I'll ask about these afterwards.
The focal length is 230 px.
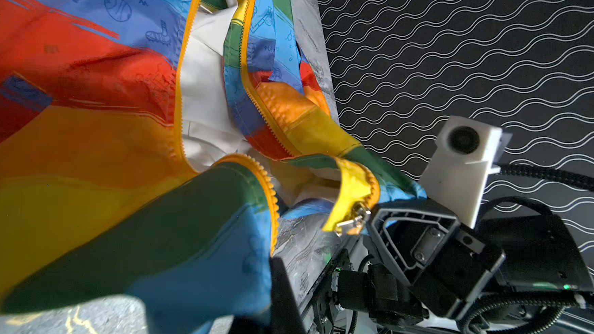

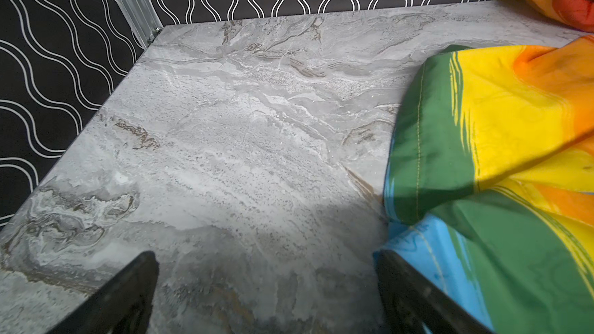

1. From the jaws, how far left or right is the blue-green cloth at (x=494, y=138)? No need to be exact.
right: 16 cm
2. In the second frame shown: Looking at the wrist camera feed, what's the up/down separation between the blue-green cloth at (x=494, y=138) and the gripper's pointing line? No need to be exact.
up: 2 cm
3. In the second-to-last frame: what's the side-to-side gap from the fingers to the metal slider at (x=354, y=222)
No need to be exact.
right: 6 cm
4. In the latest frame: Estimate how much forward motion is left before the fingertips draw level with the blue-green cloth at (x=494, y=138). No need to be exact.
7 cm
